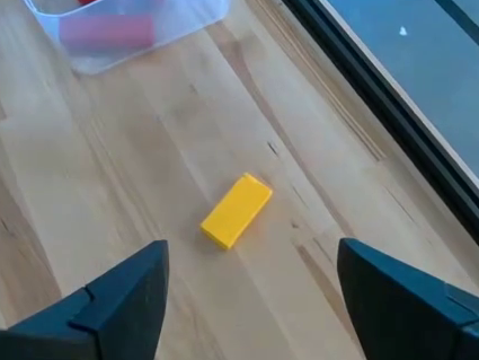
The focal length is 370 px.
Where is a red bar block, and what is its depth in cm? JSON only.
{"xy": [91, 33], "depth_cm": 30.7}
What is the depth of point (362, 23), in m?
1.569
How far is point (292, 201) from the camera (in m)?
0.319
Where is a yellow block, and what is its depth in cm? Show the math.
Position in the image: (231, 217)
Edge pixels: (213, 239), (259, 181)
Size in pixels = sqrt((259 - 213)^2 + (239 - 181)^2) = 74 px
Real size ≈ 6.2 cm
Depth = focal length * real size / size in pixels = 370 * 6.2 / 74 = 31.0 cm
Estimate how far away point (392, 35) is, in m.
1.550
